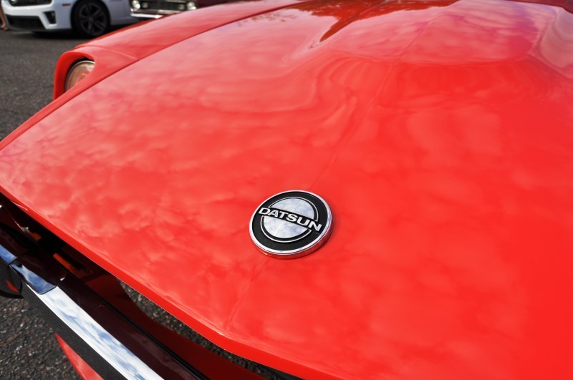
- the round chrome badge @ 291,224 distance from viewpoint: 54.5 centimetres
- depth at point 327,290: 51.4 centimetres
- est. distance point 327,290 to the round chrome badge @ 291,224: 6.1 centimetres
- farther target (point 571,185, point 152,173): Point 152,173
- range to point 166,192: 61.9 centimetres
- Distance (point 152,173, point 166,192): 3.2 centimetres
